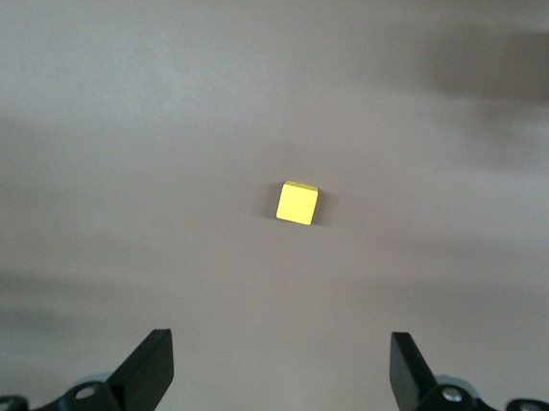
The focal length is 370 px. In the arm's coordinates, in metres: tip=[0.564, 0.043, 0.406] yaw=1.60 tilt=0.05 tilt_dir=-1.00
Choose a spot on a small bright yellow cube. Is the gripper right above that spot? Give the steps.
Small bright yellow cube: pixel (298, 200)
Where the gripper would land: (310, 212)
Error right in the image ≈ -0.017 m
Error up in the image ≈ 0.018 m
Image right, in the arm's axes = (cos(yaw), sin(yaw)) = (cos(1.60), sin(1.60)) = (-0.029, 1.000)
Image up, in the arm's axes = (-sin(yaw), cos(yaw)) = (-1.000, -0.029)
Move = error right × image right + error up × image up = -0.017 × (-0.029, 1.000) + 0.018 × (-1.000, -0.029) = (-0.018, -0.018) m
Target = tip + move = (0.564, 0.043) + (-0.018, -0.018) = (0.546, 0.025) m
Length of the move = √((-0.018)² + (-0.018)²) = 0.025 m
Lined up (within 0.02 m)? 0.025 ≥ 0.02, so no
